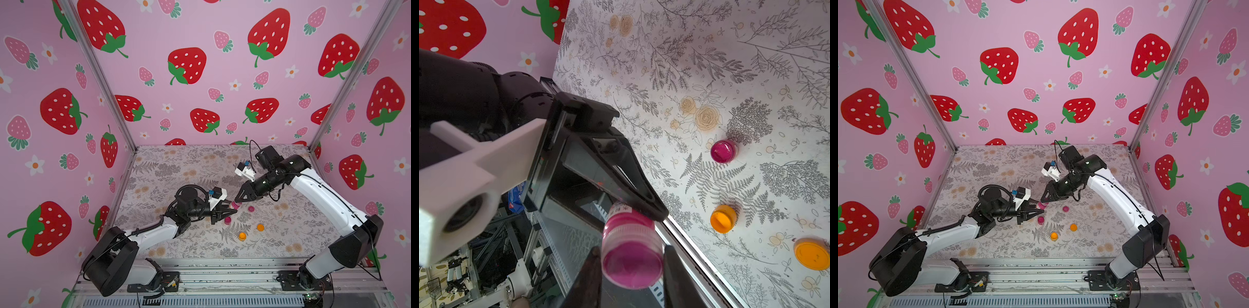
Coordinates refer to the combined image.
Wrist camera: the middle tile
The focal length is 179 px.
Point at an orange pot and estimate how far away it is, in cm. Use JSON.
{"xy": [723, 219], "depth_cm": 26.9}
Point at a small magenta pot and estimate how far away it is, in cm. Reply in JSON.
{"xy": [723, 151], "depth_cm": 26.0}
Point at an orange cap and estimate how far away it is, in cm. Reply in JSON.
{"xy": [812, 253], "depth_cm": 22.4}
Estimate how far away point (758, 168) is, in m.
0.261
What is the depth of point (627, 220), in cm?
10.0
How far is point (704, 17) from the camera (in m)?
0.287
